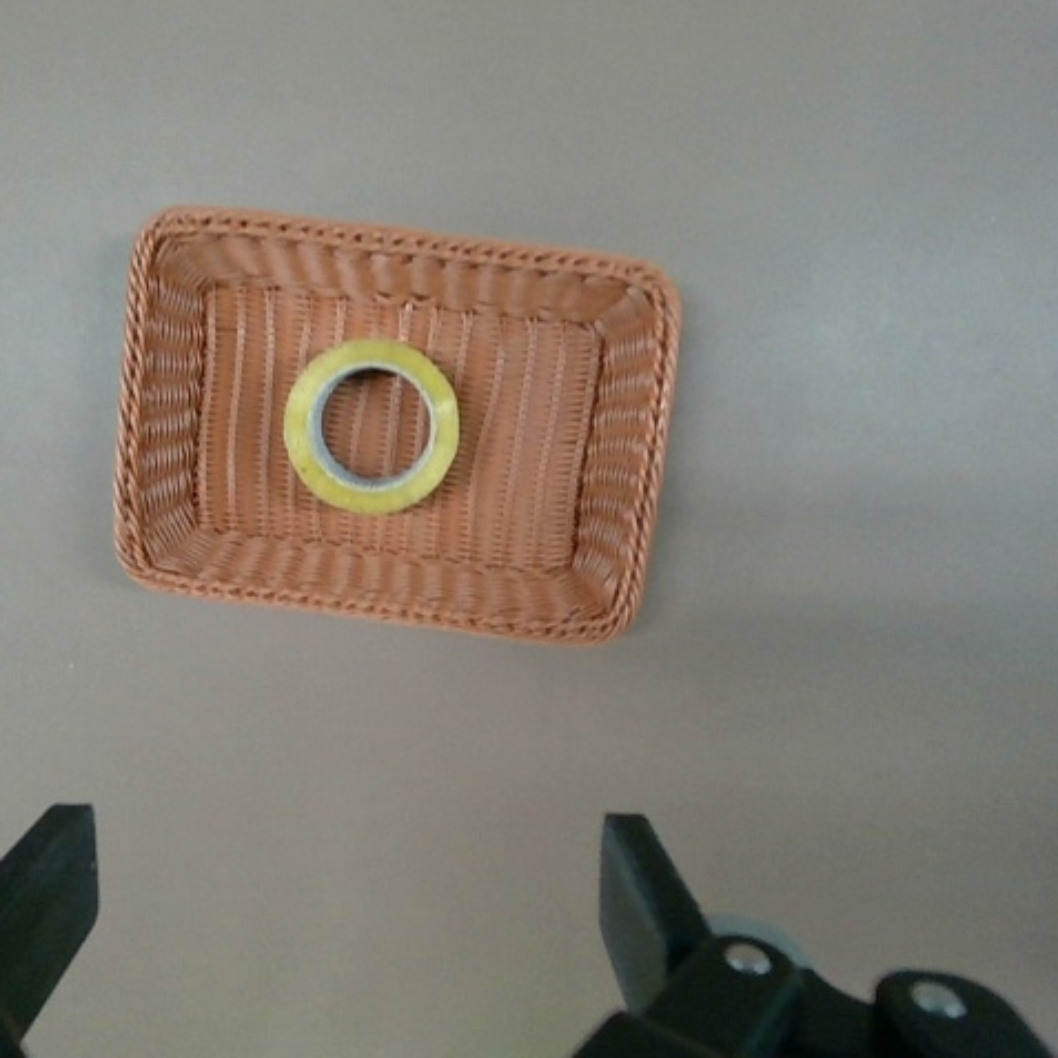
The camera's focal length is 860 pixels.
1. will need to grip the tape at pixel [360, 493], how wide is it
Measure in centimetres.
Best guess: 11.1 centimetres.
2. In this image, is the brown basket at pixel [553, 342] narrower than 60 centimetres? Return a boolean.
true
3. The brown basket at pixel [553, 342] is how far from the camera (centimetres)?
Its depth is about 58.9 centimetres.
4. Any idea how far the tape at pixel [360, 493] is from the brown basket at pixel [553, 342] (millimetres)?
My estimate is 170 millimetres.
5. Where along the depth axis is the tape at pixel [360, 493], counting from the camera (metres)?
I'd estimate 0.558 metres.
